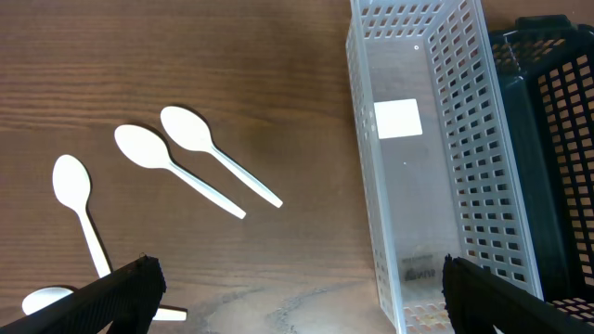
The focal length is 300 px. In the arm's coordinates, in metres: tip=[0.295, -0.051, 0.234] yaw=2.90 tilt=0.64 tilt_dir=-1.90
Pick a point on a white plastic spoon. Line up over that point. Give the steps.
White plastic spoon: pixel (32, 301)
Spot straight below the gripper: (282, 236)
Offset right in the picture ≈ -0.259 m
Offset up in the picture ≈ -0.069 m
Picture right, in the arm's axes = (cos(yaw), sin(yaw)) = (cos(2.90), sin(2.90)) = (-0.971, 0.239)
Picture up, in the arm's axes = (-sin(yaw), cos(yaw)) = (-0.239, -0.971)
Move = offset right · picture right + offset up · picture up = -0.259 · (-0.971, 0.239) + (-0.069) · (-0.239, -0.971) = (0.268, 0.005) m
Goal = tip + move = (0.295, -0.051) + (0.268, 0.005) = (0.563, -0.046) m
Distance to move = √(0.268² + 0.005²) = 0.268 m
Lined up to begin with (within 0.02 m)? 0.268 ≥ 0.02, so no
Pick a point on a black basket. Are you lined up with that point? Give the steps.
Black basket: pixel (543, 51)
Spot straight below the gripper: (282, 236)
Offset right in the picture ≈ 0.280 m
Offset up in the picture ≈ 0.204 m
Picture right, in the arm's axes = (cos(yaw), sin(yaw)) = (cos(2.90), sin(2.90)) = (-0.971, 0.239)
Picture up, in the arm's axes = (-sin(yaw), cos(yaw)) = (-0.239, -0.971)
Move = offset right · picture right + offset up · picture up = 0.280 · (-0.971, 0.239) + 0.204 · (-0.239, -0.971) = (-0.321, -0.131) m
Goal = tip + move = (0.295, -0.051) + (-0.321, -0.131) = (-0.026, -0.182) m
Distance to move = √((-0.321)² + (-0.131)²) = 0.347 m
Lined up (within 0.02 m)? 0.347 ≥ 0.02, so no
